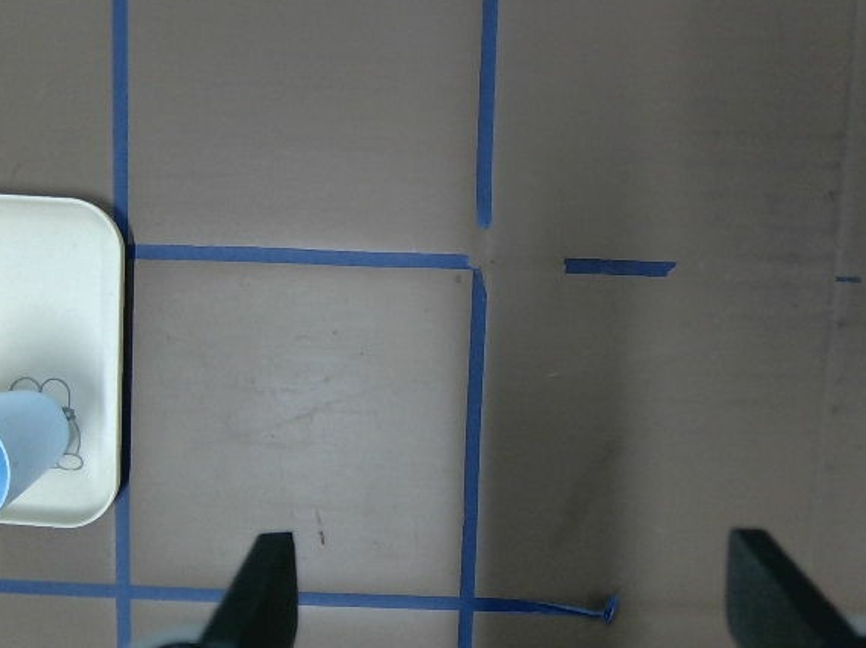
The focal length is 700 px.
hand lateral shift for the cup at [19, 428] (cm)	left by 27.7
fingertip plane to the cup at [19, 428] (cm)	25.6
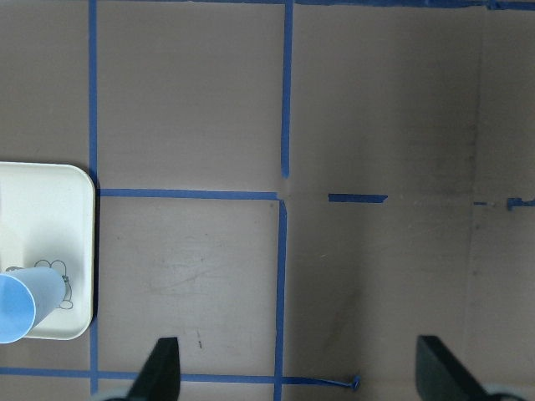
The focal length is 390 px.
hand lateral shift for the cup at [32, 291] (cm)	left by 26.7
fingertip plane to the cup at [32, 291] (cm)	24.9
